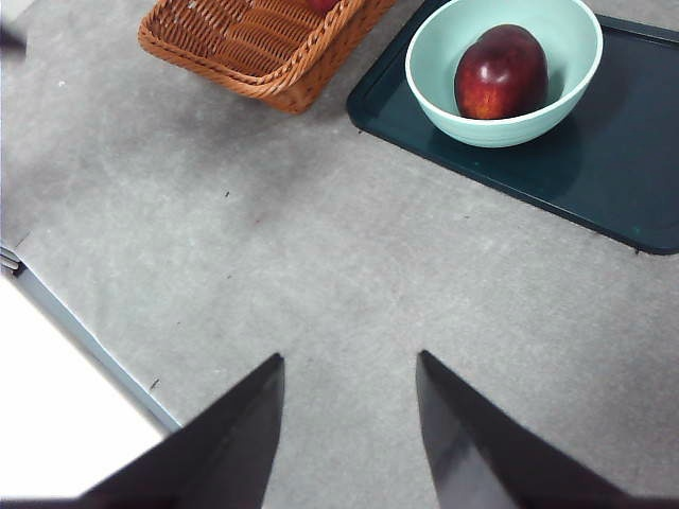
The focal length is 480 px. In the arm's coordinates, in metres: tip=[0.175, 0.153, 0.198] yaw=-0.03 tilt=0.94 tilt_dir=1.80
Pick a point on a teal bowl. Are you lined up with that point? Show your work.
Teal bowl: pixel (567, 29)
Spot straight below the gripper: (450, 456)
Gap right in the picture ≈ 0.108 m
Gap up in the picture ≈ 0.252 m
Picture right, in the arm's axes = (cos(yaw), sin(yaw)) = (cos(-0.03), sin(-0.03)) = (1.000, -0.030)
Picture up, in the arm's axes = (-sin(yaw), cos(yaw)) = (0.030, 1.000)
Move = gap right × picture right + gap up × picture up = 0.108 × (1.000, -0.030) + 0.252 × (0.030, 1.000) = (0.116, 0.249) m
Goal = tip + move = (0.175, 0.153) + (0.116, 0.249) = (0.291, 0.402) m
Length of the move = √(0.116² + 0.249²) = 0.275 m
Lined up (within 0.02 m)? 0.275 ≥ 0.02, so no
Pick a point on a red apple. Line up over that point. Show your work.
Red apple: pixel (501, 76)
Spot straight below the gripper: (450, 456)
Gap right in the picture ≈ 0.062 m
Gap up in the picture ≈ 0.210 m
Picture right, in the arm's axes = (cos(yaw), sin(yaw)) = (cos(-0.03), sin(-0.03)) = (1.000, -0.030)
Picture up, in the arm's axes = (-sin(yaw), cos(yaw)) = (0.030, 1.000)
Move = gap right × picture right + gap up × picture up = 0.062 × (1.000, -0.030) + 0.210 × (0.030, 1.000) = (0.068, 0.208) m
Goal = tip + move = (0.175, 0.153) + (0.068, 0.208) = (0.243, 0.361) m
Length of the move = √(0.068² + 0.208²) = 0.219 m
Lined up before moving (within 0.02 m)? 0.219 ≥ 0.02, so no
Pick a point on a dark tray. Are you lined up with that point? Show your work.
Dark tray: pixel (602, 170)
Spot straight below the gripper: (450, 456)
Gap right in the picture ≈ 0.115 m
Gap up in the picture ≈ 0.169 m
Picture right, in the arm's axes = (cos(yaw), sin(yaw)) = (cos(-0.03), sin(-0.03)) = (1.000, -0.030)
Picture up, in the arm's axes = (-sin(yaw), cos(yaw)) = (0.030, 1.000)
Move = gap right × picture right + gap up × picture up = 0.115 × (1.000, -0.030) + 0.169 × (0.030, 1.000) = (0.120, 0.166) m
Goal = tip + move = (0.175, 0.153) + (0.120, 0.166) = (0.295, 0.319) m
Length of the move = √(0.120² + 0.166²) = 0.205 m
Lined up (within 0.02 m)? 0.205 ≥ 0.02, so no
